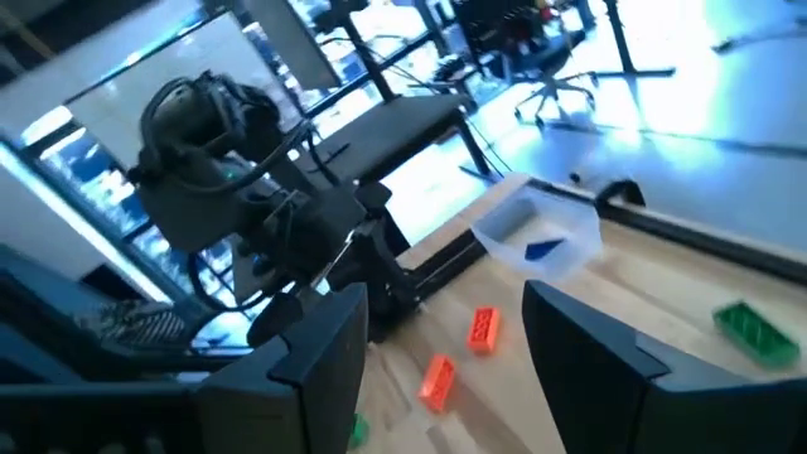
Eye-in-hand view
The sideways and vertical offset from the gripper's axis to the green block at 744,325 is 316mm right and 174mm down.
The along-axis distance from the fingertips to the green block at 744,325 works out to 244mm.
